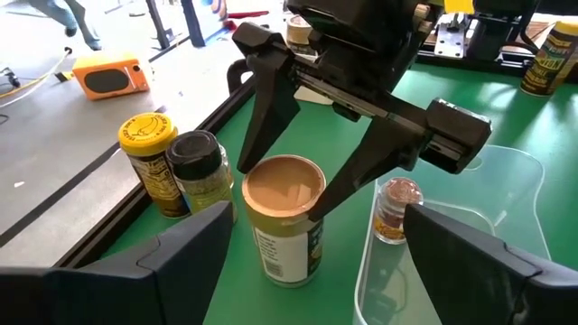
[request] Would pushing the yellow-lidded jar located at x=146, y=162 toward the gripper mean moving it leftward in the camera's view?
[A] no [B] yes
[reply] A
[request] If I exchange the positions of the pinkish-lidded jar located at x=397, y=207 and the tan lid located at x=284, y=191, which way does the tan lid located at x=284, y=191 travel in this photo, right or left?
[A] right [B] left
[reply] A
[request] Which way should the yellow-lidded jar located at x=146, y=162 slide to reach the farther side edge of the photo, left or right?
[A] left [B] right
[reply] B
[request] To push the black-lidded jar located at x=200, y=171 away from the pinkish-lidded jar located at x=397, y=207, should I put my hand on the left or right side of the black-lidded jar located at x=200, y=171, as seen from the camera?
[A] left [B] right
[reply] B
